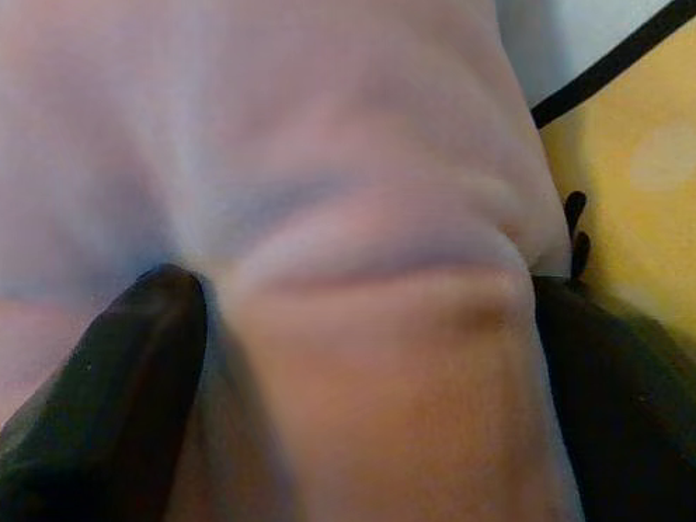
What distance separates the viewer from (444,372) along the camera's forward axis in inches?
3.05

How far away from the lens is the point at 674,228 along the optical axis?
4.02 inches

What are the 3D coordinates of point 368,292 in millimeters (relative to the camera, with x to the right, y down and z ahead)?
(3, 4, 79)

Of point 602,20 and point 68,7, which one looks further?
point 602,20

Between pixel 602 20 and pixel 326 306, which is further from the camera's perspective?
pixel 602 20

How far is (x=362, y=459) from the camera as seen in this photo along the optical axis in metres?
0.076

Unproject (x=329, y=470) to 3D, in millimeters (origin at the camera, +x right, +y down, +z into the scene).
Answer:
(-3, 28, 77)

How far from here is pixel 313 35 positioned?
3.11 inches

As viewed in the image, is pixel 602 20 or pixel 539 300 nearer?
pixel 539 300

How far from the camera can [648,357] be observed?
7.4 cm

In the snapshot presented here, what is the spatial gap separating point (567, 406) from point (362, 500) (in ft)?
0.103

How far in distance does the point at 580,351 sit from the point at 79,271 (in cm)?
8.1

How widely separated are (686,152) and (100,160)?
0.331ft

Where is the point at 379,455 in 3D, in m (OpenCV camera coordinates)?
(0.004, 0.025, 0.076)

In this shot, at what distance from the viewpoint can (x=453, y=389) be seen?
77 millimetres

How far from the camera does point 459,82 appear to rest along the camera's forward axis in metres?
0.088

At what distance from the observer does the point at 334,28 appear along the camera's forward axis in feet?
0.260

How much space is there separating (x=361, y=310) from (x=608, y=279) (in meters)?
0.055

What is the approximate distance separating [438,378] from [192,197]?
0.046 m

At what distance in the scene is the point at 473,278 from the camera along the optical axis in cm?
8.1

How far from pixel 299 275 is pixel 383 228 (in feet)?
0.047
